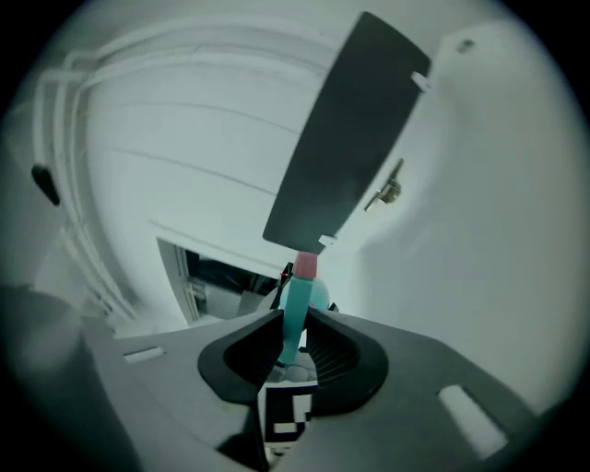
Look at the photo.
Give me the range from the camera to pixel column 228, row 230.
[a] 137.3 cm
[b] 75.6 cm

[b] 75.6 cm

the depth at pixel column 347, row 131?
[a] 44.0 cm
[b] 28.4 cm

[b] 28.4 cm

Q: distance between pixel column 347, row 131 and pixel column 214, row 320?
[a] 192.6 cm
[b] 314.6 cm

[b] 314.6 cm

Estimate how far from the lens pixel column 262, row 114 is.
[a] 28.2 cm
[b] 45.5 cm

[b] 45.5 cm

